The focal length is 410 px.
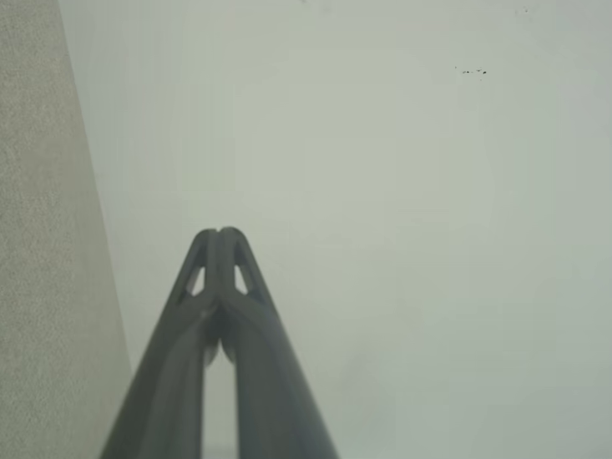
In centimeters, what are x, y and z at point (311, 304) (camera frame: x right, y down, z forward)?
(0.9, 14.1, 81.3)

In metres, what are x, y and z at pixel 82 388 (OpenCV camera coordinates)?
(-0.195, 0.141, 0.338)

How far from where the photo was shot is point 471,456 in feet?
3.132

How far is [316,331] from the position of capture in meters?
0.842

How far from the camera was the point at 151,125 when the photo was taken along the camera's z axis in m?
0.588

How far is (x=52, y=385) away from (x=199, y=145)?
421 millimetres

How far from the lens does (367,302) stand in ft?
2.527

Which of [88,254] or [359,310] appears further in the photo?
[359,310]

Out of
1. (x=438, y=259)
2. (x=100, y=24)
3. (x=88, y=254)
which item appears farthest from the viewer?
(x=438, y=259)

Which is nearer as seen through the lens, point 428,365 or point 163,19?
point 163,19

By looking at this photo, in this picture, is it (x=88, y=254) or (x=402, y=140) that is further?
(x=402, y=140)

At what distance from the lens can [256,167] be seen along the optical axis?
2.122 ft

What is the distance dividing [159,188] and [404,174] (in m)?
0.391

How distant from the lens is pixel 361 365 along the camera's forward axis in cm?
83.4

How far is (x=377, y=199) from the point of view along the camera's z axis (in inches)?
26.89

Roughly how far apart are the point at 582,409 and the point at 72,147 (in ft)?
3.452

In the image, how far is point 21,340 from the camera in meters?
0.236

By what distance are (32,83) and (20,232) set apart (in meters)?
0.103

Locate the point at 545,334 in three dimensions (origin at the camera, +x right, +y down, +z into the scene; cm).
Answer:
(42.6, 18.7, 82.0)

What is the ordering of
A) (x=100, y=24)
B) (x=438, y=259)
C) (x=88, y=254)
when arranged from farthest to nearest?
(x=438, y=259) > (x=100, y=24) > (x=88, y=254)

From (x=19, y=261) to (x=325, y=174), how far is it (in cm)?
48.6

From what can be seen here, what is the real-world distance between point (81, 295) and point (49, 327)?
63mm

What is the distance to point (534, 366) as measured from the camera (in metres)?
0.862
